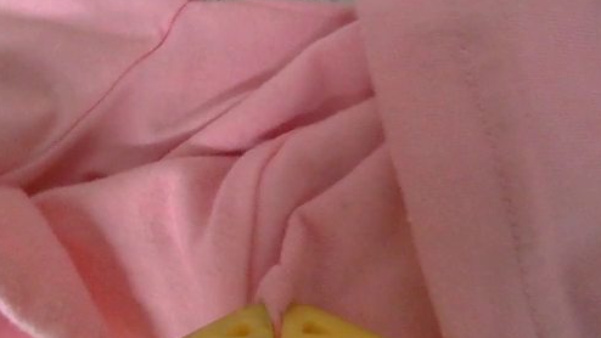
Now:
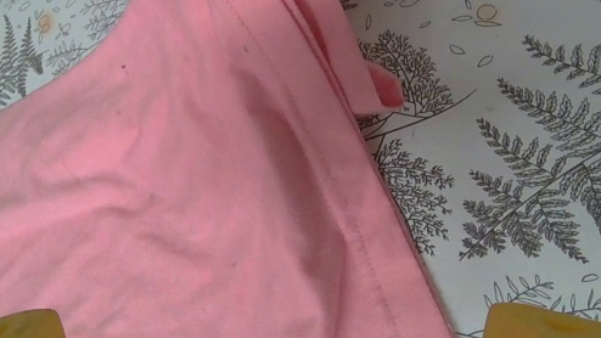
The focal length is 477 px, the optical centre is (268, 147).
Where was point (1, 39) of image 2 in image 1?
out of view
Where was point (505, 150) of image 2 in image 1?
out of view
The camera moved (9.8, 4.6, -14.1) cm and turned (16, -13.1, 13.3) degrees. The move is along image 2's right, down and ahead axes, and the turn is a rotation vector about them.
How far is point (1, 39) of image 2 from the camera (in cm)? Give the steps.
In image 1: out of view, so can't triangulate
Estimated depth ≈ 32.8 cm
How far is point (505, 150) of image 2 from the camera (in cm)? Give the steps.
In image 1: out of view, so can't triangulate
Estimated depth ≈ 18.0 cm
